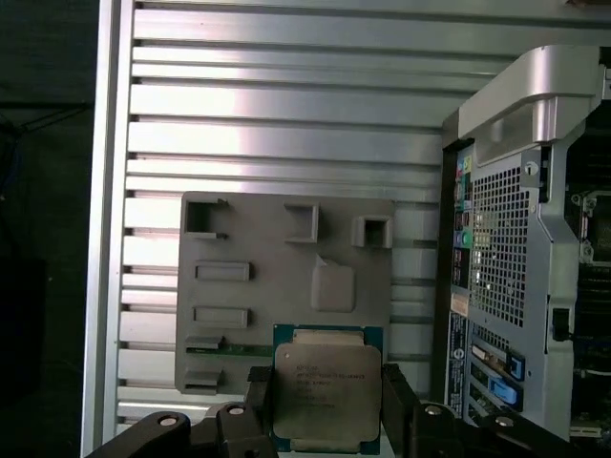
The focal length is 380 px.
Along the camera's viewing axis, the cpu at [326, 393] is 150 mm out.
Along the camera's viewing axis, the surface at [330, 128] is 397 mm out.
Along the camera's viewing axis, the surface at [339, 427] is 149 mm out.
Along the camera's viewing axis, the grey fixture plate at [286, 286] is 389 mm out.
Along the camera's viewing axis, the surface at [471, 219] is 339 mm out.
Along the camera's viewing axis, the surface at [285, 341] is 164 mm out.
